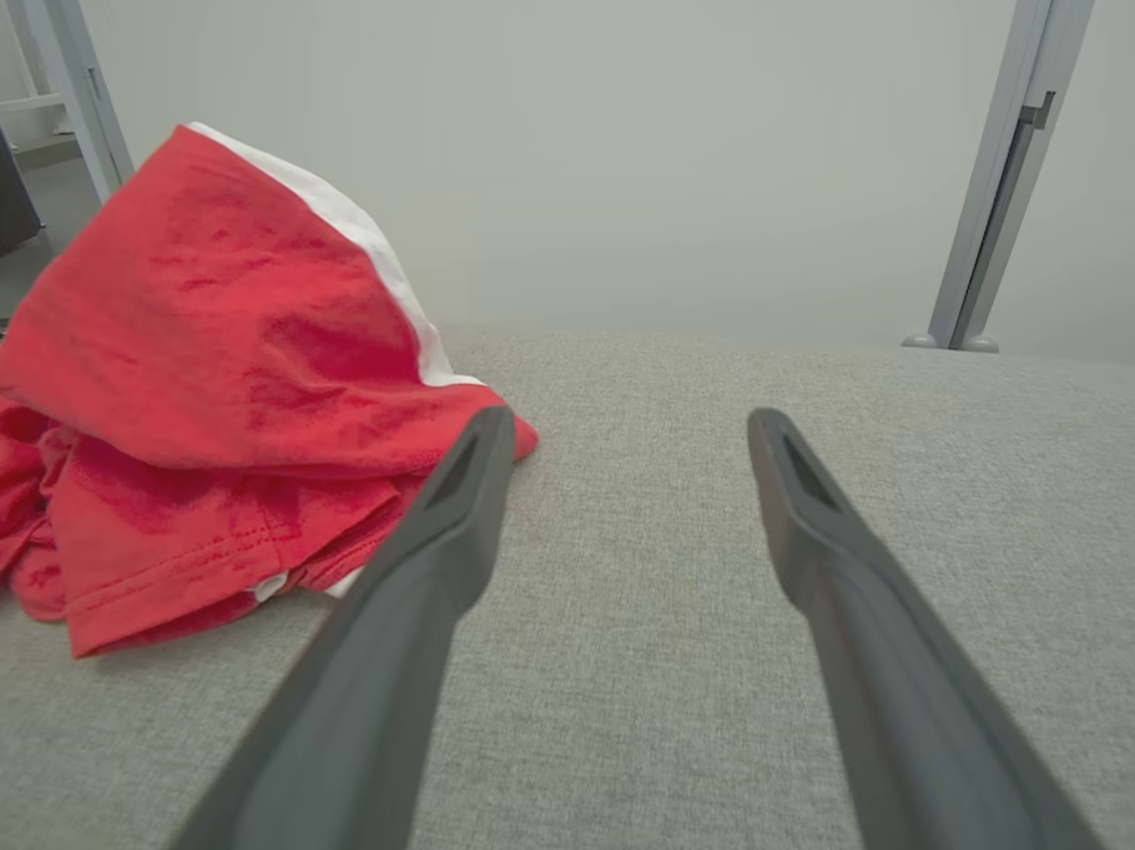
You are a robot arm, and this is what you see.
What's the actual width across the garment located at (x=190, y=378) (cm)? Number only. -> 19.2
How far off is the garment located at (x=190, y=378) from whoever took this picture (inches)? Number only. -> 7.5
